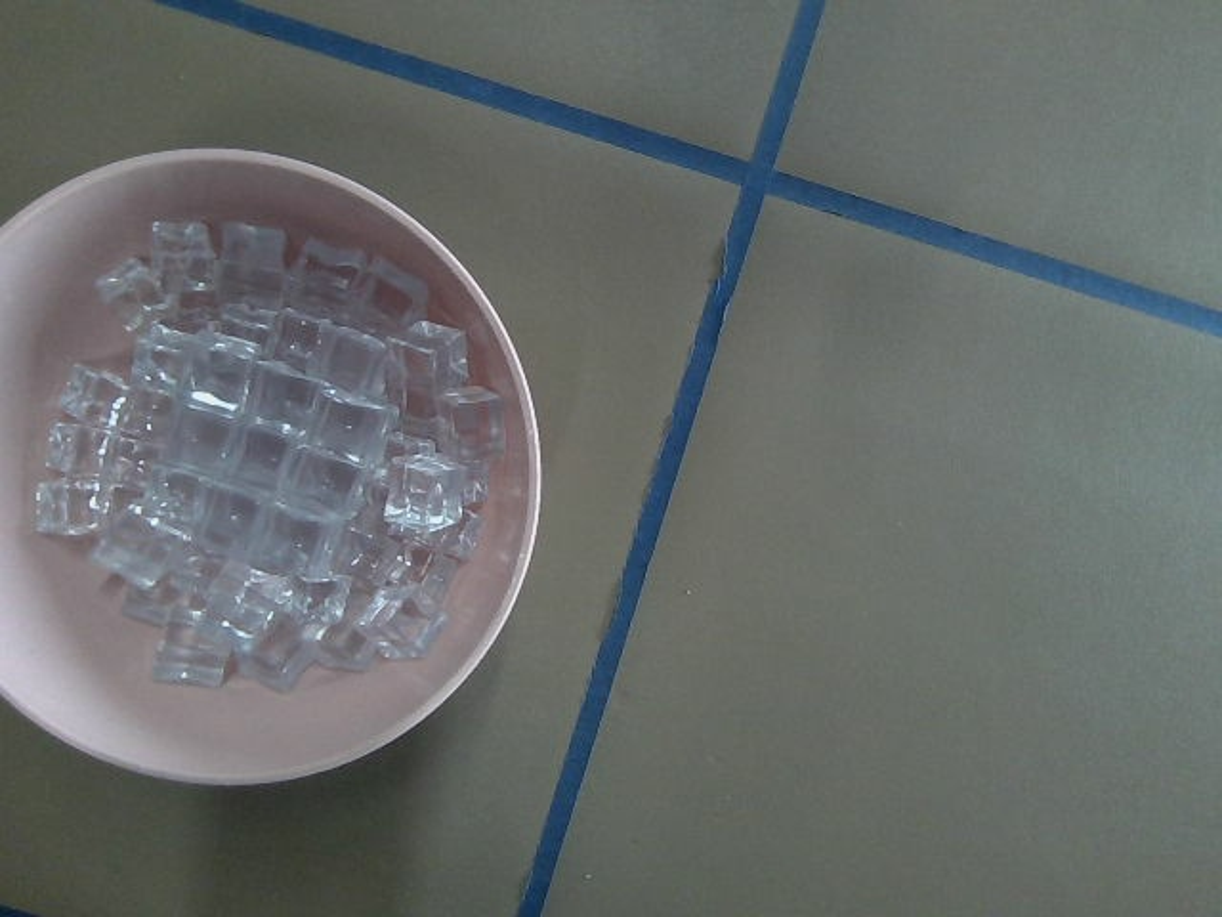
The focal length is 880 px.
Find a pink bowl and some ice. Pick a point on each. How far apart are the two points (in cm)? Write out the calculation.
Pink bowl: at (73, 658), depth ≈ 31.5 cm
Ice: at (128, 291), depth ≈ 31.9 cm
Offset in the image plane ≈ 13.3 cm
Depth offset = 31.9 - 31.5 = 0.4 cm
Straight-line distance = √(offset in the image plane² + depth offset²) = √(13.3² + 0.4²) = 13.3 cm
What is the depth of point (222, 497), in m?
0.322
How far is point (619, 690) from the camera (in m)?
0.383
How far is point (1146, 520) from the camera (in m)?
0.383
